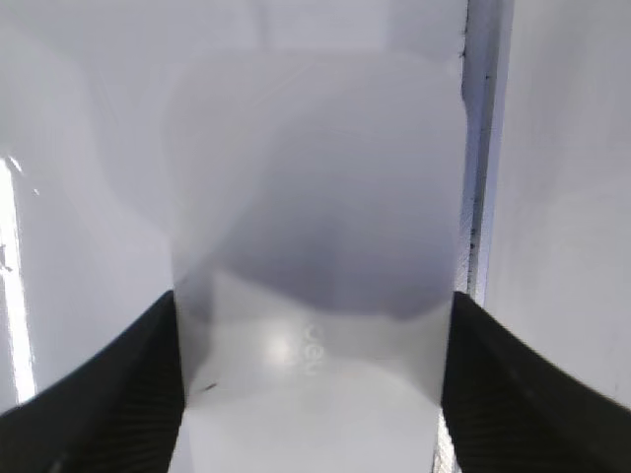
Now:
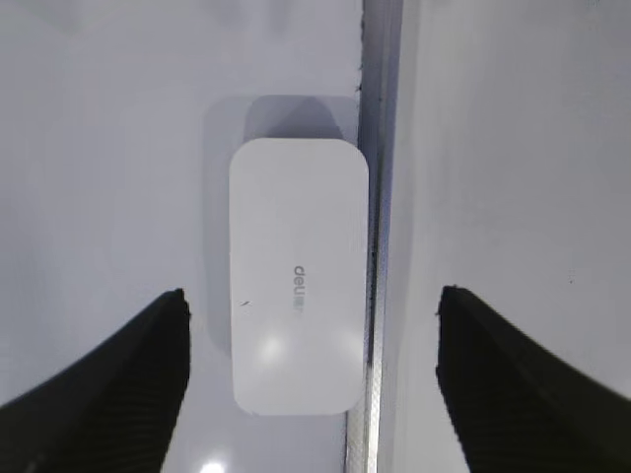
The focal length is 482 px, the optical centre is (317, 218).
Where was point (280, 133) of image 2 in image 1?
hidden
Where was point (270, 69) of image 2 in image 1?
[353, 23]
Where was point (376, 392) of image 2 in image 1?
hidden
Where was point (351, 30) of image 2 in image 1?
out of view
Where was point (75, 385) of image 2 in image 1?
on the gripper
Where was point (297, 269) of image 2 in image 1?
hidden
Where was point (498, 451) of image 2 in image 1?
on the gripper
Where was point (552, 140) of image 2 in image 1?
out of view
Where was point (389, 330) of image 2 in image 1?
hidden
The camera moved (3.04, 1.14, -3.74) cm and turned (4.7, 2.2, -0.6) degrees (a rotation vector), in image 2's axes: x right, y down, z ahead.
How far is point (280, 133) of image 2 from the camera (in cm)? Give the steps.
Same point in image 1: hidden, so can't triangulate
Depth by eye ≈ 24.2 cm
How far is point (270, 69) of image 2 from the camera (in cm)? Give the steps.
Same point in image 1: (353, 23)
Lens distortion: small
Without the rotation = (353, 23) rotated by (-4.7, -2.2, 0.6) degrees = (335, 68)
Parallax in x = 335 − 270 = 65 px
Pixels from centre = 335 − 317 = 18 px
Depth = (focal length × move right − pixels from centre × move ahead) ÷ parallax = (482 × 3.04 − 18 × (-3.74)) ÷ 65 = (1465.28 − (-67.32)) ÷ 65 = 1532.6 ÷ 65 = 23.6 cm
